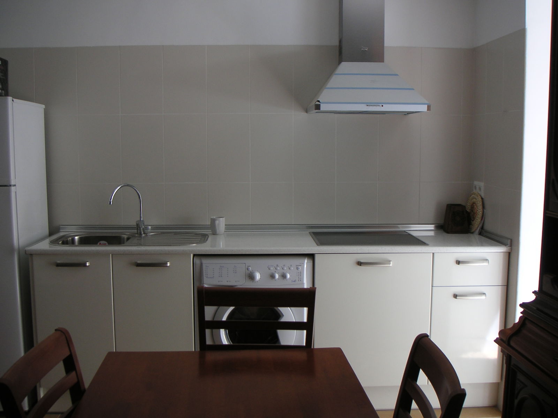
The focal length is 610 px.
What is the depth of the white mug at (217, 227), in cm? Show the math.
Edges: (217, 216), (217, 235)
Physical size ≈ 10.4 cm
Apparent size = 235 - 216 = 19 px
Distance = focal length · physical size / apparent size = 610 · 10.4 / 19 = 333.9 cm
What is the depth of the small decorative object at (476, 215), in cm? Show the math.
Edges: (473, 191), (477, 233)
Physical size ≈ 24.0 cm
Apparent size = √((477 - 473)² + (233 - 191)²) = 42 px
Distance = focal length · physical size / apparent size = 610 · 24.0 / 42 = 348.6 cm
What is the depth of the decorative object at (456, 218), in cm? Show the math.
Edges: (456, 203), (456, 233)
Physical size ≈ 17.2 cm
Apparent size = 233 - 203 = 30 px
Distance = focal length · physical size / apparent size = 610 · 17.2 / 30 = 349.7 cm
